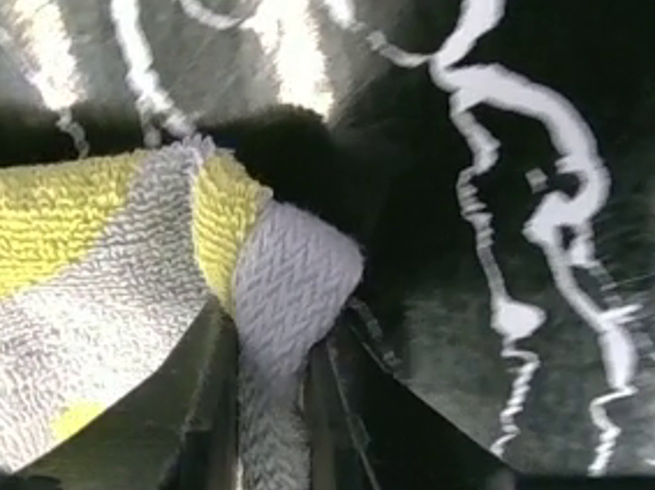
Input: What's the distance to the spot at x=445, y=266 from the camera position?
A) 19.9 cm
B) 40.1 cm
C) 14.0 cm
D) 28.2 cm
Output: C
Input: please estimate depth for the spot at x=355, y=278
A) 13.5 cm
B) 8.0 cm
C) 22.8 cm
Output: A
Input: Less than 6 cm from the camera: is that where the spot at x=505, y=52 is?
A) Yes
B) No
Output: B
Input: The spot at x=31, y=56 is how far from the camera?
A) 6.2 cm
B) 14.0 cm
C) 9.3 cm
D) 21.1 cm
Output: B
Input: Give the depth of the spot at x=72, y=77 relative to the camera.
A) 3.3 cm
B) 6.8 cm
C) 14.0 cm
D) 28.7 cm
Output: C
